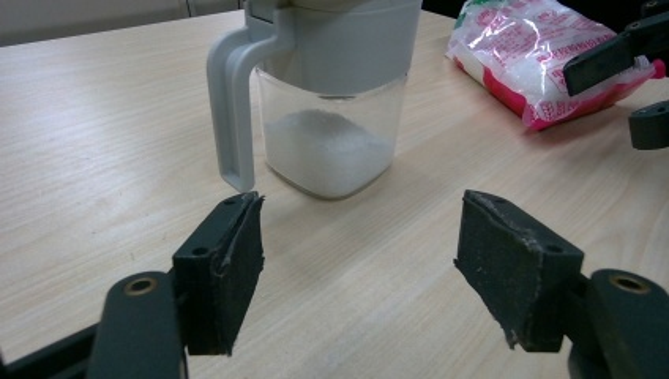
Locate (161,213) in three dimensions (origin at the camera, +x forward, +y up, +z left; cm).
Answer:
(18.9, -1.4, 9.5)

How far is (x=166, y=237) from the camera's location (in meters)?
0.176

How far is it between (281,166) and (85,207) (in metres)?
0.111

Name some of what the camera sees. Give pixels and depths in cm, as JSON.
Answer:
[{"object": "jug", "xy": [316, 87], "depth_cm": 15.5}]

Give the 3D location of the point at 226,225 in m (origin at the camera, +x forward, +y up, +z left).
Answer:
(0.079, -0.008, 0.025)

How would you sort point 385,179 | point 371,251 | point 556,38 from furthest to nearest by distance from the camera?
point 556,38
point 385,179
point 371,251

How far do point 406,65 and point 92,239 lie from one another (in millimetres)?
182

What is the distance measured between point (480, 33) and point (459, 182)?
192mm

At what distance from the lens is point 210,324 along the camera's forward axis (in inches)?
2.71

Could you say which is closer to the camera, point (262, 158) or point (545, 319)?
point (545, 319)

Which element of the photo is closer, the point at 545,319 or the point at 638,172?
the point at 545,319

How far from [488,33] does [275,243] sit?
0.947 ft

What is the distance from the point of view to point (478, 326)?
14.2 centimetres

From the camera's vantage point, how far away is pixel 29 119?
0.252 metres

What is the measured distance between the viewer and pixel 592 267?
0.556 feet

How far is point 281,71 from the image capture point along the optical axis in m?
0.160

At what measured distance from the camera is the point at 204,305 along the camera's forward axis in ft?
0.223

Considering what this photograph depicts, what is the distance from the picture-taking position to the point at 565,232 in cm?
18.8
